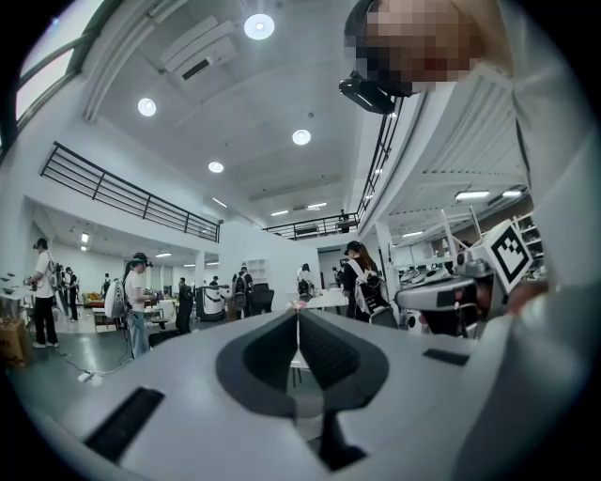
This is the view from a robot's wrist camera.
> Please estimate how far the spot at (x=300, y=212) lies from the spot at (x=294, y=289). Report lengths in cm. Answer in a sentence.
The direct distance between the spot at (x=300, y=212) and the spot at (x=294, y=289) works out to 667.3 cm.
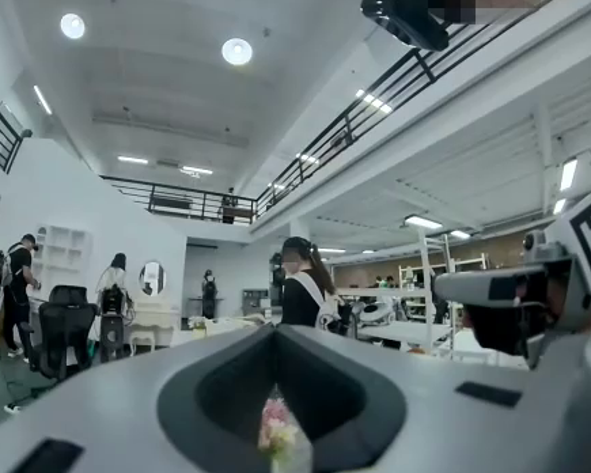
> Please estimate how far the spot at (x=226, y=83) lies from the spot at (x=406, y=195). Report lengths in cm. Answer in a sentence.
The direct distance between the spot at (x=226, y=83) and the spot at (x=406, y=195) works out to 478.7 cm.
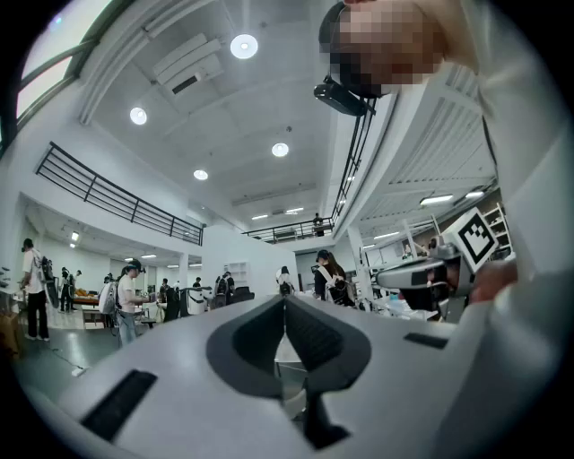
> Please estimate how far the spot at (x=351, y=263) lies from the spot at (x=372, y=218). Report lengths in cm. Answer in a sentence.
The direct distance between the spot at (x=351, y=263) and the spot at (x=372, y=218) works out to 351.4 cm.
